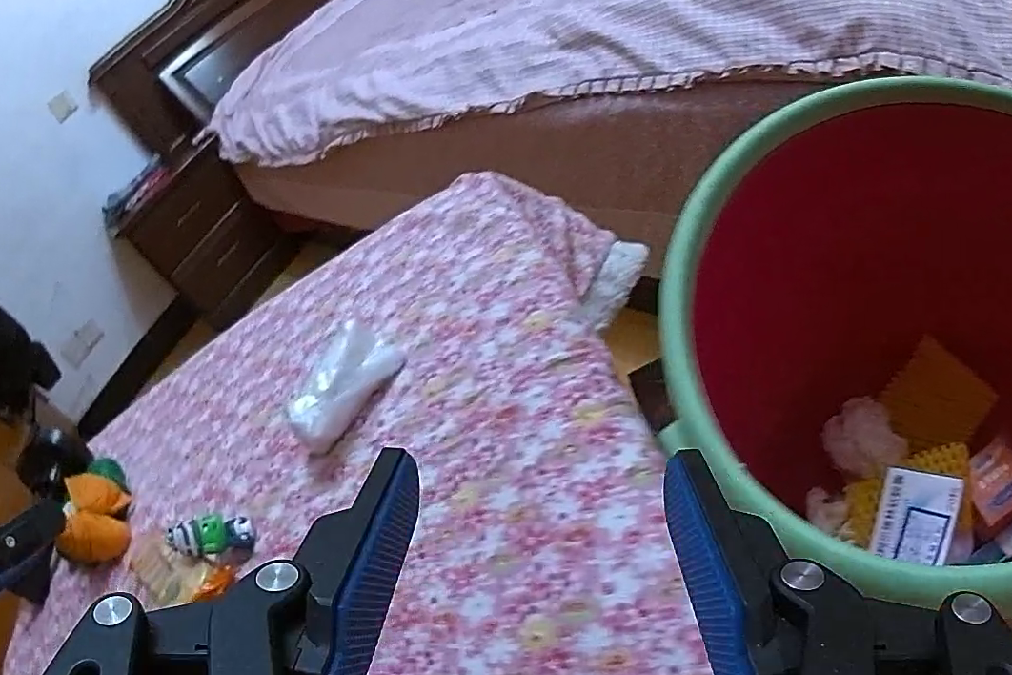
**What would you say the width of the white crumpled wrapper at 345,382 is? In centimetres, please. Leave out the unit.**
3.3

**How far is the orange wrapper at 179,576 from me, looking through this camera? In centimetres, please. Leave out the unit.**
23.8

